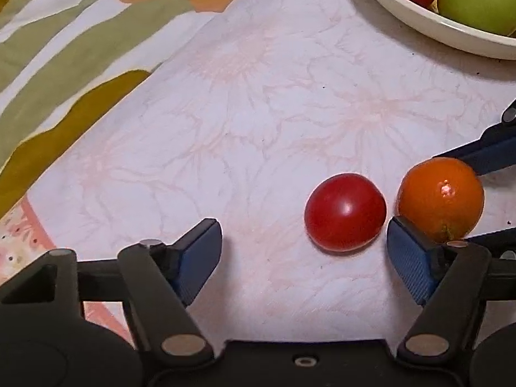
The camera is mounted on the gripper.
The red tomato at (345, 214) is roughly 3 cm across.
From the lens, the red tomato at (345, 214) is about 16 cm away.
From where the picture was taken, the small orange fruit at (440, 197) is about 15 cm away.
